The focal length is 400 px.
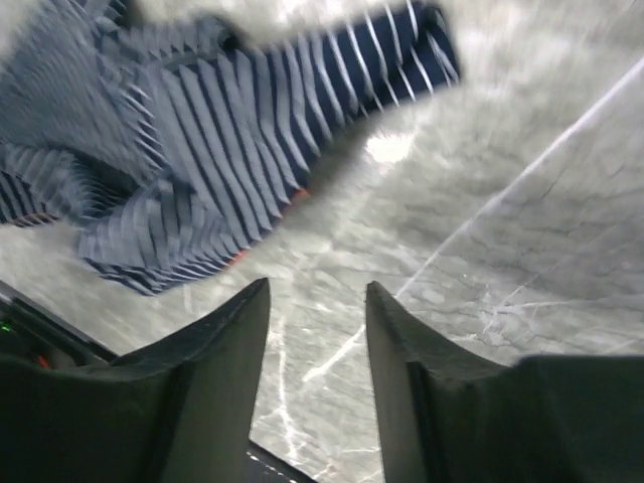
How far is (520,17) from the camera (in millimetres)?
123

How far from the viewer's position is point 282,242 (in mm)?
210

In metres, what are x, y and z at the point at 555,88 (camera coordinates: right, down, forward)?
(0.073, -0.049, 0.127)

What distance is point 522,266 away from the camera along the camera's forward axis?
0.515 feet

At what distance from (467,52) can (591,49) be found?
0.119 feet

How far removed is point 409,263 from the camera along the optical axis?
18.0 cm

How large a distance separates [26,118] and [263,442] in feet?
0.964

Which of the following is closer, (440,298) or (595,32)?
(595,32)

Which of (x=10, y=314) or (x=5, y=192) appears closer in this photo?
(x=5, y=192)

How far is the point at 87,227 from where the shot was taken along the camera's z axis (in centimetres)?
19.9

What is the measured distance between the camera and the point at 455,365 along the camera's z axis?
0.071 m

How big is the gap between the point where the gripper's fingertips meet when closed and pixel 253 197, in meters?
0.051

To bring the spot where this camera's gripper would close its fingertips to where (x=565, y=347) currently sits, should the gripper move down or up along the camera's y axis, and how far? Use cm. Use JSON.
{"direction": "down", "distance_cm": 2.7}

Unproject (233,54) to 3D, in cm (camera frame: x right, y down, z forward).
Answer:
(-3.8, -7.4, 15.7)

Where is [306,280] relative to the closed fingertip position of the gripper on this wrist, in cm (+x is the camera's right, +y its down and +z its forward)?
(-0.7, 0.4, 6.5)

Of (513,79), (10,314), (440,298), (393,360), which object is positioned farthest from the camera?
(10,314)

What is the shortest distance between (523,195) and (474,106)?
0.123 feet

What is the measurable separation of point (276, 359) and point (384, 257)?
4.65 inches

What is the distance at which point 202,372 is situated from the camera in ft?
0.237

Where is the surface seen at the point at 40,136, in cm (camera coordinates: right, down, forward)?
(-20.0, -7.1, 27.0)

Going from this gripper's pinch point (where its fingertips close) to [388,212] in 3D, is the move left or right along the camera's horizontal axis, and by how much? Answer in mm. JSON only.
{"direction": "right", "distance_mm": 31}

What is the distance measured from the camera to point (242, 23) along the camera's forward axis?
0.167m

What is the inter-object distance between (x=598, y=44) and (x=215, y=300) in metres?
0.233

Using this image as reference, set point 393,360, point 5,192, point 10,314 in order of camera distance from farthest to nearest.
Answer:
point 10,314 > point 5,192 > point 393,360

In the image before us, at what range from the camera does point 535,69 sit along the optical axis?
127 millimetres

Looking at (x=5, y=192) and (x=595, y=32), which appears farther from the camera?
(x=5, y=192)
